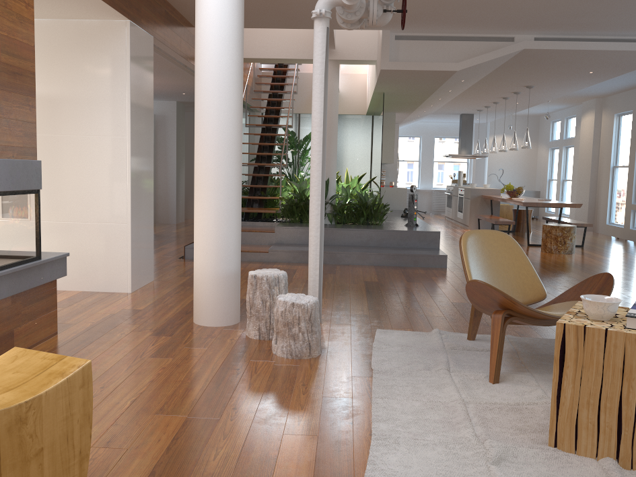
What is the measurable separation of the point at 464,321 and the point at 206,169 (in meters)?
2.17

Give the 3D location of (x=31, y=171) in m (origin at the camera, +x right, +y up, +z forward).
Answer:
(-1.63, 0.38, 3.39)

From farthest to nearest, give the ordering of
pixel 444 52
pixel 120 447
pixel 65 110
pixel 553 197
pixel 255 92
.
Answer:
1. pixel 553 197
2. pixel 255 92
3. pixel 444 52
4. pixel 65 110
5. pixel 120 447

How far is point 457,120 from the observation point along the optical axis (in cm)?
1576

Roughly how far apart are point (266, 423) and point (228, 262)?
1.69 metres

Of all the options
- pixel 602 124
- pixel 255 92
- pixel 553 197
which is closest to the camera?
pixel 255 92

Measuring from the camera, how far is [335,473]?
2.15 meters

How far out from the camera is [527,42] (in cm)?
673

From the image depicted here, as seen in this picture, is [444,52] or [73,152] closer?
[73,152]

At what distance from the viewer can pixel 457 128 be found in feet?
54.3

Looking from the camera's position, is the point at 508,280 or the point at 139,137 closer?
the point at 508,280

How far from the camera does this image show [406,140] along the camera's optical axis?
55.1ft

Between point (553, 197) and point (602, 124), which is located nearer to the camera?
point (602, 124)

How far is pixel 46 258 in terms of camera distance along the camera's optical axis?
141 inches

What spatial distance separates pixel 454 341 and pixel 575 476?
5.58 feet

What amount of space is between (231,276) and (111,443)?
6.09ft

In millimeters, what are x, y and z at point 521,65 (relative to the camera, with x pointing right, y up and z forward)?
(2657, 2254, 7753)

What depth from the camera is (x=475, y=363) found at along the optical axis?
135 inches

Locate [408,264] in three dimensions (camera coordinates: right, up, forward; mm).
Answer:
(1061, -298, 6975)

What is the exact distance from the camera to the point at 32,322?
138 inches

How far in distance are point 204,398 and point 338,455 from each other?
809 mm

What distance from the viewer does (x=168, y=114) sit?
1136 centimetres

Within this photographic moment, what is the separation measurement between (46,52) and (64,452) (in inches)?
159
